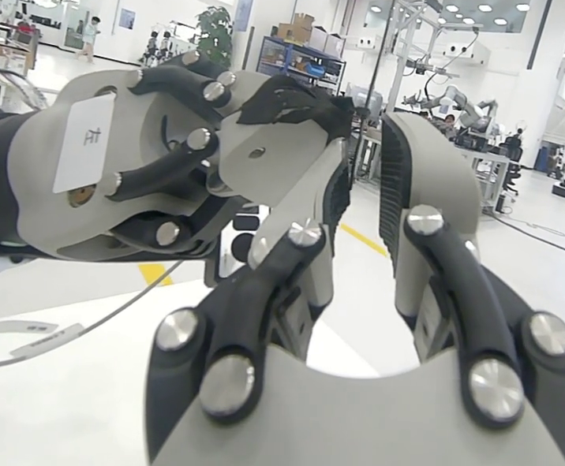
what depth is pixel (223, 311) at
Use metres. 0.081 metres
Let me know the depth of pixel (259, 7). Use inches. 167.4 inches
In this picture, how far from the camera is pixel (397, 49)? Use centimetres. 402.8 centimetres
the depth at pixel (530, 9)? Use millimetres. 5073 millimetres
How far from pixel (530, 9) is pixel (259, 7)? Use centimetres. 527.6 centimetres
